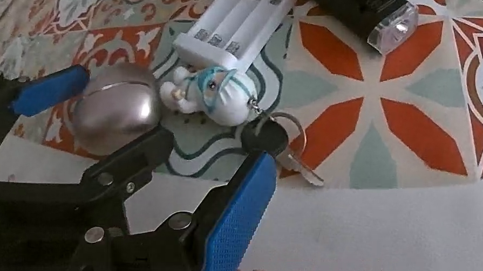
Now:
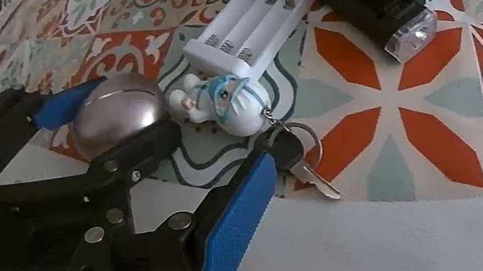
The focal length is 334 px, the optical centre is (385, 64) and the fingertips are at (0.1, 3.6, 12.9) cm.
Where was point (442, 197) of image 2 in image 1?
[424, 185]
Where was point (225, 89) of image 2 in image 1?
[213, 80]
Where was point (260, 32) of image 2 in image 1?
[248, 26]
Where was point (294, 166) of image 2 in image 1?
[280, 154]
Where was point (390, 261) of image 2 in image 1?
[374, 247]
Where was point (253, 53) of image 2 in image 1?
[240, 46]
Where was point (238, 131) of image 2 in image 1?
[225, 120]
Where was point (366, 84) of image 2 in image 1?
[349, 76]
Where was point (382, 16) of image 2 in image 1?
[364, 9]
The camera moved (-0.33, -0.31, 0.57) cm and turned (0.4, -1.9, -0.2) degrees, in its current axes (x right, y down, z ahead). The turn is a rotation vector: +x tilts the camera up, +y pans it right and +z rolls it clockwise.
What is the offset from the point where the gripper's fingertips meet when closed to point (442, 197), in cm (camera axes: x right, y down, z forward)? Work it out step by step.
Same point in image 1: (424, 185)
Lens distortion: too large to triangulate
Depth by eye ≈ 13.2 cm
Right of the camera ≈ 2.4 cm
Down from the camera ≈ 5.7 cm
Offset = (right, down, depth) − fingertips = (2.4, 5.7, 13.2) − (0.1, 3.6, 12.9) = (2.3, 2.1, 0.3) cm
Between the fingers? no
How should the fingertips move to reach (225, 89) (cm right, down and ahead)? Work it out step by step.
Same point in image 1: (213, 80)
Lens distortion: too large to triangulate
Depth by eye ≈ 13.3 cm
Right of the camera ≈ -7.0 cm
Down from the camera ≈ 1.1 cm
Offset = (right, down, depth) − fingertips = (-7.0, 1.1, 13.3) − (0.1, 3.6, 12.9) = (-7.1, -2.5, 0.4) cm
Between the fingers? no
